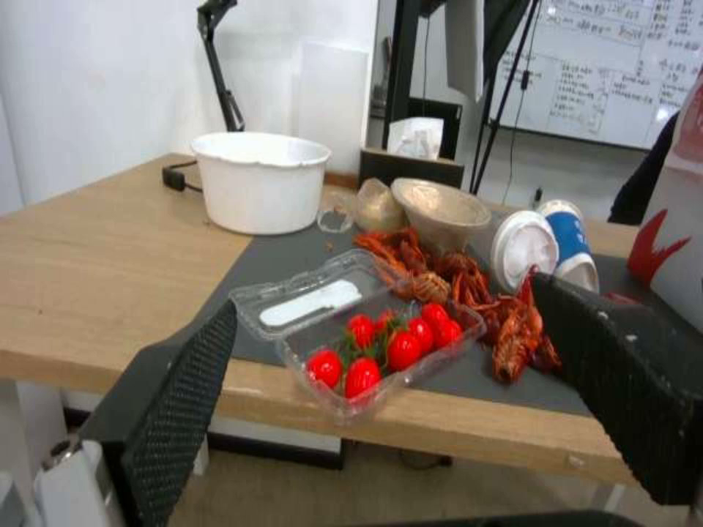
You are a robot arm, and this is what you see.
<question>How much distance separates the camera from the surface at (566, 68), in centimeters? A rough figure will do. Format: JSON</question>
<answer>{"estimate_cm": 239}</answer>
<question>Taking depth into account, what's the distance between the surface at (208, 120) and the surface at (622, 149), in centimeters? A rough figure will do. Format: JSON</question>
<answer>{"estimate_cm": 315}</answer>
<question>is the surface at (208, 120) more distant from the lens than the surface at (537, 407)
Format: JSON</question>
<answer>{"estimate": true}</answer>
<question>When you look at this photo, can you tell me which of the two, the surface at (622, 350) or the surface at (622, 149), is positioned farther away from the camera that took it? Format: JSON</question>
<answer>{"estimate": "surface at (622, 149)"}</answer>
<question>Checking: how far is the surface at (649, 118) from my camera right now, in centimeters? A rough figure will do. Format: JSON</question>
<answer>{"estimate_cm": 248}</answer>
